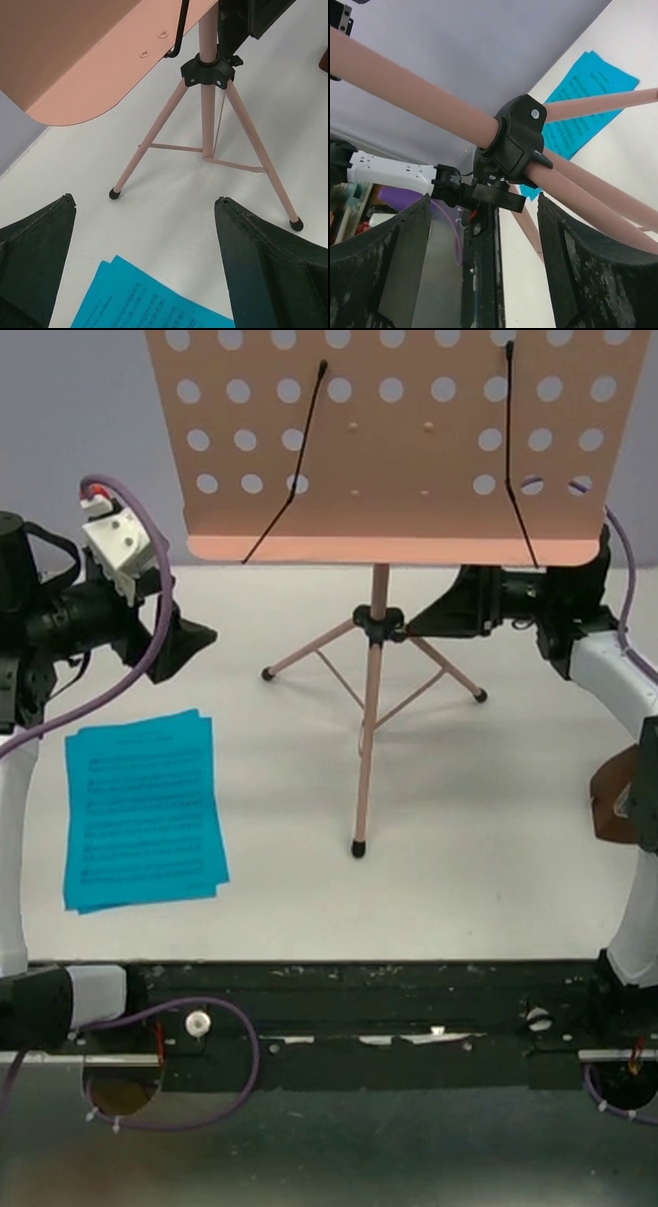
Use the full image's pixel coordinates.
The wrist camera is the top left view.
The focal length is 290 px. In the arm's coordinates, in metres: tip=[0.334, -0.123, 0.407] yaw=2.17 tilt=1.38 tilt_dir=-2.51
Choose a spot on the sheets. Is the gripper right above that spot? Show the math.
Sheets: at (148, 313)
Spot straight below the gripper: (193, 288)
Offset right in the image ≈ -0.076 m
Offset up in the image ≈ -0.037 m
Image right, in the arm's axes = (cos(yaw), sin(yaw)) = (cos(2.17), sin(2.17)) = (-0.564, 0.826)
Image up, in the arm's axes = (-sin(yaw), cos(yaw)) = (-0.826, -0.564)
Move = offset right × image right + offset up × image up = -0.076 × (-0.564, 0.826) + (-0.037) × (-0.826, -0.564) = (0.073, -0.042) m
New position = tip + move = (0.334, -0.123) + (0.073, -0.042) = (0.407, -0.165) m
Length of the move = √(0.073² + (-0.042)²) = 0.084 m
Lined up (within 0.02 m)? 0.084 ≥ 0.02, so no
